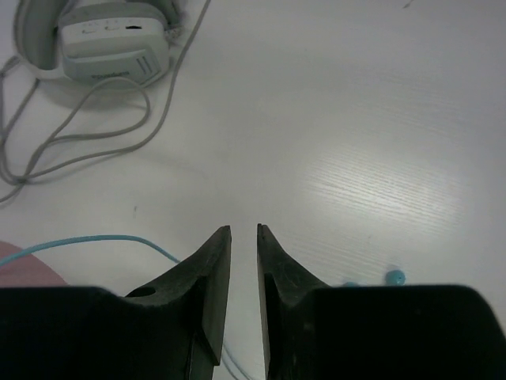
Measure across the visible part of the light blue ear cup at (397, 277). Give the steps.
Real size: about 1.8 cm
Edges: (385, 277), (405, 277)
Size in pixels = 405 - 385 = 20 px
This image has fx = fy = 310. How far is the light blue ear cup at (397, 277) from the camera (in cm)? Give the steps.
Distance = focal length * real size / size in pixels = 310 * 1.8 / 20 = 27.9 cm
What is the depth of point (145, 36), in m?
0.300
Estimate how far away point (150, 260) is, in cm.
33.0
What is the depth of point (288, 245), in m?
0.314
